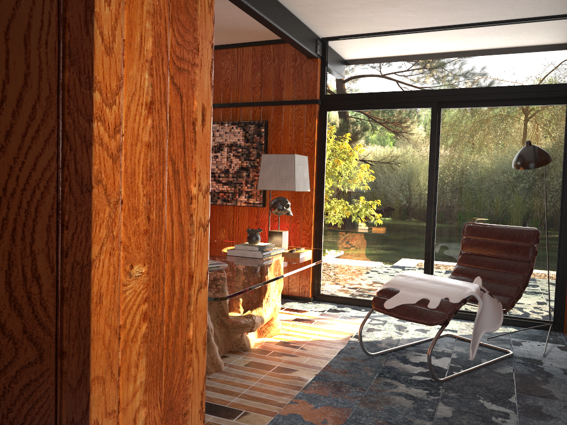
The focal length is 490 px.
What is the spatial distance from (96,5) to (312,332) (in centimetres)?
337

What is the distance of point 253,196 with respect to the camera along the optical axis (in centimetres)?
497

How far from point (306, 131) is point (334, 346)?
7.12 feet

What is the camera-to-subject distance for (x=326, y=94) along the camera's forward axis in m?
4.78

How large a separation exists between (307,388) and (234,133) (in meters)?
2.98

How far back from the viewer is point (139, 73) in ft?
2.67

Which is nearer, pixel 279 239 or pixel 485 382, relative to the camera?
pixel 485 382

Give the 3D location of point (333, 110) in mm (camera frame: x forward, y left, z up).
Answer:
(4751, -479, 983)

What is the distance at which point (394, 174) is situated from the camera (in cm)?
454

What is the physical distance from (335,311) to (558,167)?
2241 millimetres

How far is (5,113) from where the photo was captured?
598mm

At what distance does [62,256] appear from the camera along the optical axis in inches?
27.1

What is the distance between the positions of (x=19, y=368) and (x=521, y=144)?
431cm

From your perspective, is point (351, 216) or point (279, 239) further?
point (351, 216)

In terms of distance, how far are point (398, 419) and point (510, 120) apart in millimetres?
2875

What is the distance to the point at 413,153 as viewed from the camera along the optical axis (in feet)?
14.7

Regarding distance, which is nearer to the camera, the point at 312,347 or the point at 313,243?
the point at 312,347

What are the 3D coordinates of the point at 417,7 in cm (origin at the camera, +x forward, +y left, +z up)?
(390, -106, 163)

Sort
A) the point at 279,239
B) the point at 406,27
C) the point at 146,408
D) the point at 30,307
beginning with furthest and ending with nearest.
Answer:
the point at 406,27 → the point at 279,239 → the point at 146,408 → the point at 30,307

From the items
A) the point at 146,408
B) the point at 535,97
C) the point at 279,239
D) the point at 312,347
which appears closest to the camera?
the point at 146,408

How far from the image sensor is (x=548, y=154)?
3498mm

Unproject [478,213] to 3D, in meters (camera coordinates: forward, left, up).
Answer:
(4.31, -1.71, -0.01)

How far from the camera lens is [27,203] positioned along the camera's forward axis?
0.63m
